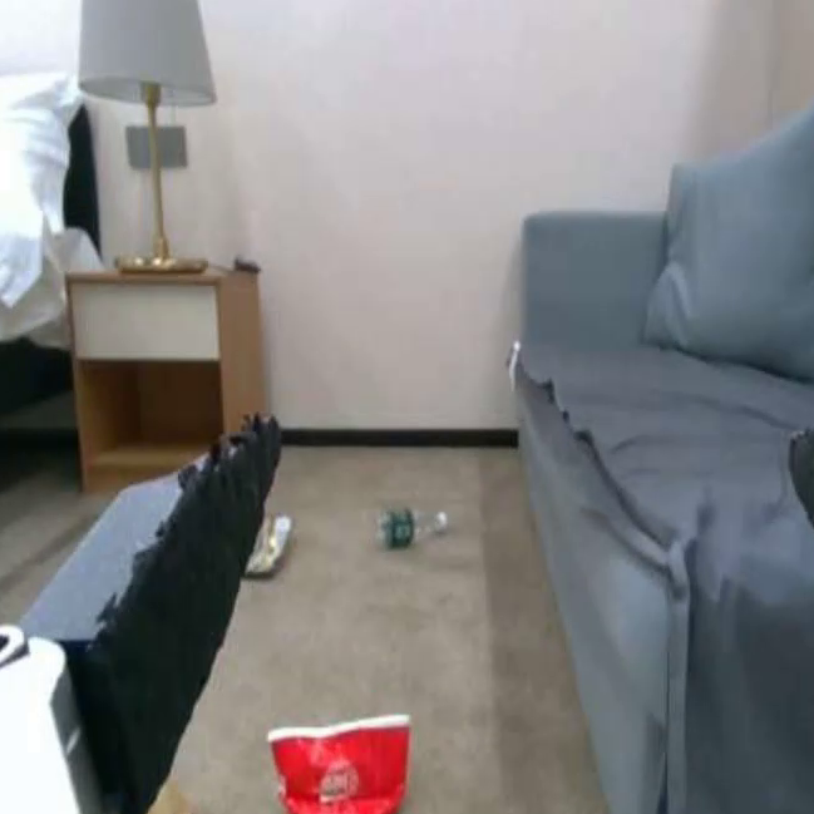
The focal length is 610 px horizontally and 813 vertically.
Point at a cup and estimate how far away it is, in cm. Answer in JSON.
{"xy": [341, 773], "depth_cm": 73.2}
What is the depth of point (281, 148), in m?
1.897
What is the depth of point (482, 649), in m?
1.069
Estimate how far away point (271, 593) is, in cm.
120.4
